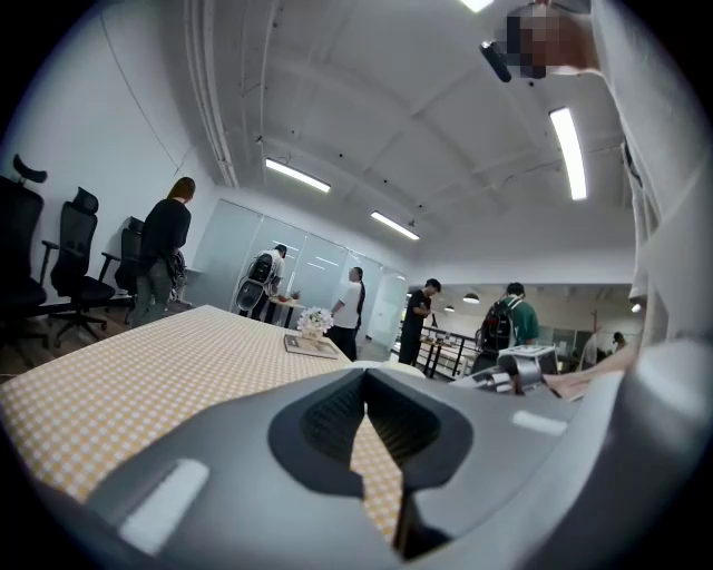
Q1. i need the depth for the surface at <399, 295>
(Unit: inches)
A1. Close to 199.7 in.

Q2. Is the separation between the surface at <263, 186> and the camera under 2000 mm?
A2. no

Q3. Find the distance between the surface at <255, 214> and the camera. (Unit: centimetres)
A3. That's 313.2 cm.

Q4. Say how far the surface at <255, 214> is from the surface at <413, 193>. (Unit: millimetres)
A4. Just about 3459 mm.

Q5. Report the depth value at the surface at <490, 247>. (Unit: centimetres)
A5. Estimated at 303.4 cm.

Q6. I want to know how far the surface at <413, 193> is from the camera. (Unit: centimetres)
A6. The depth is 331.8 cm.

